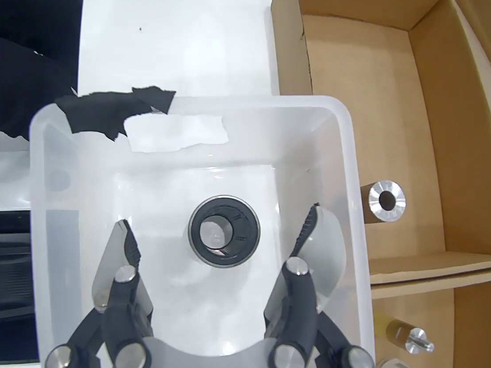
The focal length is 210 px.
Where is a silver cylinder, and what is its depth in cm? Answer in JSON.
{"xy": [384, 204], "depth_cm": 18.6}
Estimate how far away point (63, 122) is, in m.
0.127
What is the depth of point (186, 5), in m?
0.239
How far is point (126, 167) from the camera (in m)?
0.210
